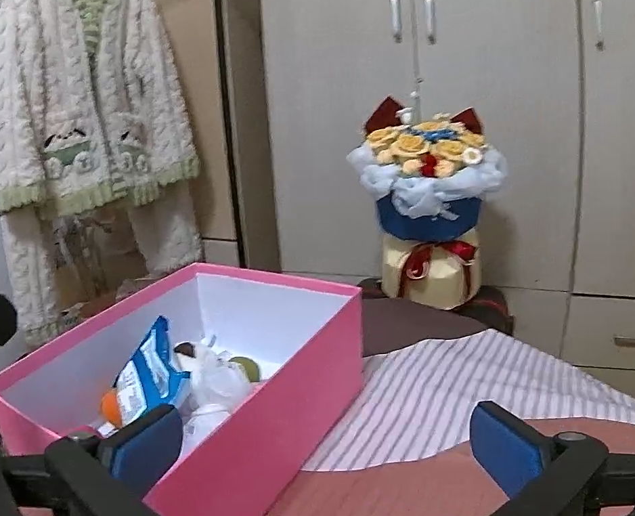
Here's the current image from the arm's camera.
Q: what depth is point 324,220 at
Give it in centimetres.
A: approximately 121.0 centimetres
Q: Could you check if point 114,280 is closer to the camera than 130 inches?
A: yes
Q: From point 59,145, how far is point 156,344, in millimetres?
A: approximately 829 millimetres
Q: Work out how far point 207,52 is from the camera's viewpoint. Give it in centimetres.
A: approximately 128.3 centimetres
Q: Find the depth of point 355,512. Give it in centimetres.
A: approximately 34.8 centimetres
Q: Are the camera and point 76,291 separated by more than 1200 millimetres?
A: yes
